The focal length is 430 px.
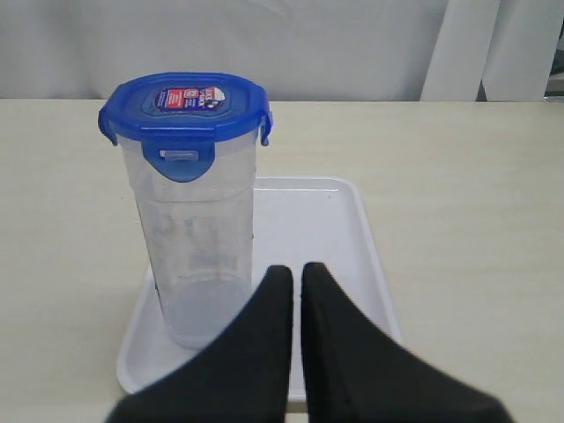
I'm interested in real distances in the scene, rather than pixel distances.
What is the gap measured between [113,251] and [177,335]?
12.2 centimetres

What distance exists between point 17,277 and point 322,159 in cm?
35.2

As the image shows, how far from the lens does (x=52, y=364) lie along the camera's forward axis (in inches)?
11.99

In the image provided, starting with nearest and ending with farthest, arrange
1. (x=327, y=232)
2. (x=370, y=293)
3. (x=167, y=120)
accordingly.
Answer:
(x=167, y=120) → (x=370, y=293) → (x=327, y=232)

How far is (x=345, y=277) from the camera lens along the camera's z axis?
38.5 cm

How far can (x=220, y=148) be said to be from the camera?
0.22 meters

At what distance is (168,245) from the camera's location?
26.2cm

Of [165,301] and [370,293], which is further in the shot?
[370,293]

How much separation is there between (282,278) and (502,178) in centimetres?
51.1

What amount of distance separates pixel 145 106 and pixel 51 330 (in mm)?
202

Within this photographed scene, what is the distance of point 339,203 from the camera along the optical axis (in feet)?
1.56

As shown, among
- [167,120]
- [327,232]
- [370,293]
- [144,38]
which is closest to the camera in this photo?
[167,120]

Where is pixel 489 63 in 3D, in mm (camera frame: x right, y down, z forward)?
(334, -210, 704)

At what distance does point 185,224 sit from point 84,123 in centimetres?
42.9

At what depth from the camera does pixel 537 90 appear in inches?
28.79

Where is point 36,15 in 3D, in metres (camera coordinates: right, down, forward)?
(-0.348, -0.255, 0.623)

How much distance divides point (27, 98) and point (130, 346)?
53.0 cm

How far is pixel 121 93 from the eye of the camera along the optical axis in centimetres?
24.4

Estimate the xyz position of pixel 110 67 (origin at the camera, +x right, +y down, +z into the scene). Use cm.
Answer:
(-26.2, -19.6, 67.3)

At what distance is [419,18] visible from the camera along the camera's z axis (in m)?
0.68

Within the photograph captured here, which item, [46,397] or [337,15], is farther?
[337,15]

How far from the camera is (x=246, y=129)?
0.730 ft

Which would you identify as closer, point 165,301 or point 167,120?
point 167,120
